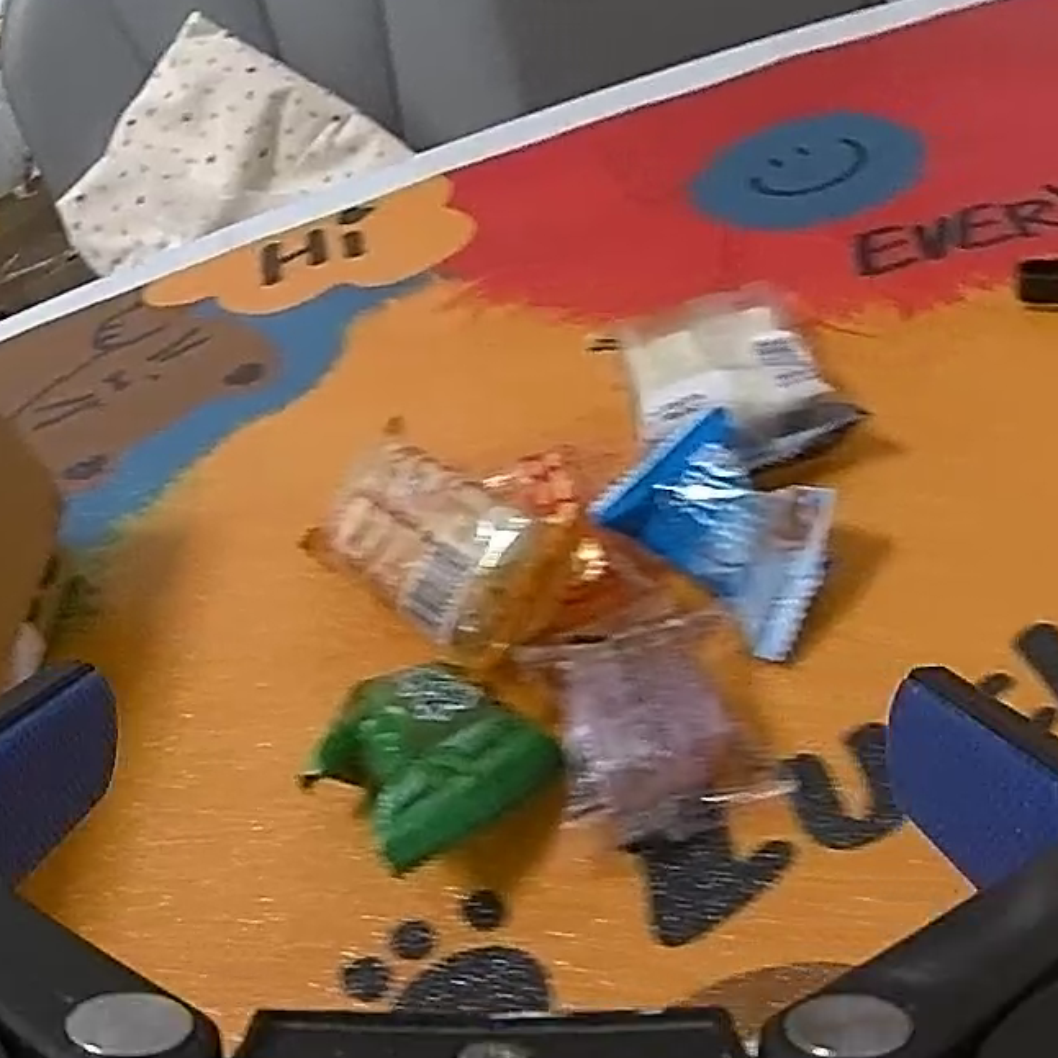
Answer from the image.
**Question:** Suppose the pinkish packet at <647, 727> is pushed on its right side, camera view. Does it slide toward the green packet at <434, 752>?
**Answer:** yes

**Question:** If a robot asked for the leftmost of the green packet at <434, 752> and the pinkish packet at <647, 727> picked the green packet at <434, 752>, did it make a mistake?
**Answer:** no

